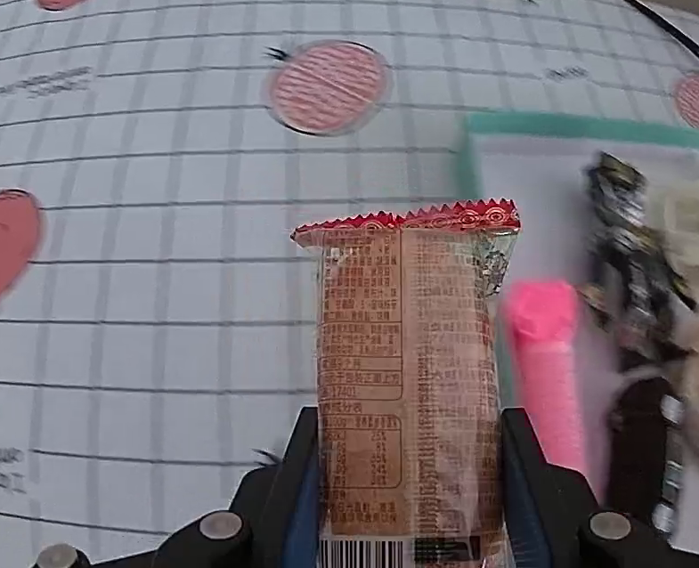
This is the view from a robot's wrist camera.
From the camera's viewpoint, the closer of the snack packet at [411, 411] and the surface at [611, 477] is the snack packet at [411, 411].
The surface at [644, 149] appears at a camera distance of 10.3 inches.
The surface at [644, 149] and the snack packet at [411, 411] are 9.3 inches apart.
